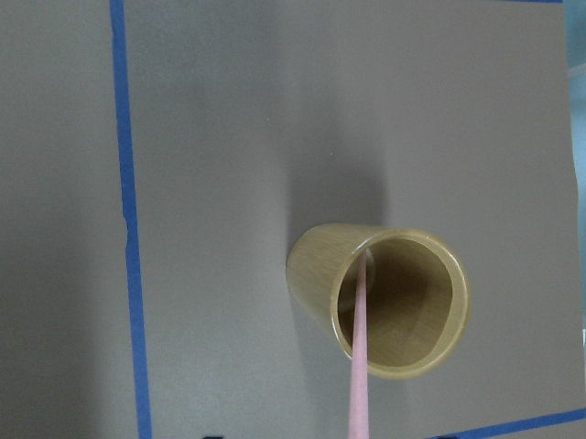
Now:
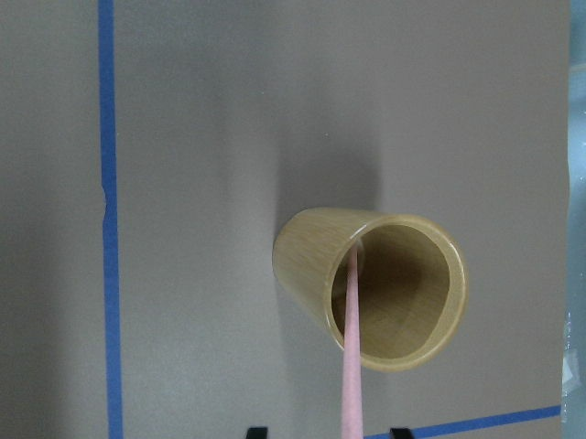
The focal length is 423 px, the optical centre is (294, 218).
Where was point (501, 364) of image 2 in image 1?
[520, 368]
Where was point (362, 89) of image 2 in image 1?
[362, 108]
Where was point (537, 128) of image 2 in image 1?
[540, 133]
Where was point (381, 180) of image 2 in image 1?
[387, 194]
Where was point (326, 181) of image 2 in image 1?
[333, 198]
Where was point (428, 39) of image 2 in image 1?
[425, 56]
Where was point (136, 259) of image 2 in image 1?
[158, 282]
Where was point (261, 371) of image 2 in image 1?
[281, 384]
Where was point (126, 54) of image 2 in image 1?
[140, 93]
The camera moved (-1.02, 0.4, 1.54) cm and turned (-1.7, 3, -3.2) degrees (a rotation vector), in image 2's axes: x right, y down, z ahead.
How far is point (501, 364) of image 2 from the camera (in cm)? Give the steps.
Match in image 1: (520, 368)
Lens distortion: small
Corrected for the turn = (520, 368) rotated by (1.7, -3, 3.2) degrees = (482, 362)
Disparity in x = 482 - 501 = -19 px
Pixels from centre = 482 - 294 = 188 px
Depth = (focal length * move right - pixels from centre * move ahead) / disparity = (423 * (-1.02) - 188 * 1.54) / (-19) = (-431.46 - 289.52) / (-19) = -720.98 / (-19) = 37.9 cm
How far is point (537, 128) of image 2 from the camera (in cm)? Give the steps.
Match in image 1: (540, 133)
Lens distortion: small
Corrected for the turn = (540, 133) rotated by (1.7, -3, 3.2) degrees = (517, 135)
Disparity in x = 517 - 537 = -20 px
Pixels from centre = 517 - 294 = 223 px
Depth = (focal length * move right - pixels from centre * move ahead) / disparity = (423 * (-1.02) - 223 * 1.54) / (-20) = (-431.46 - 343.42) / (-20) = -774.88 / (-20) = 38.7 cm
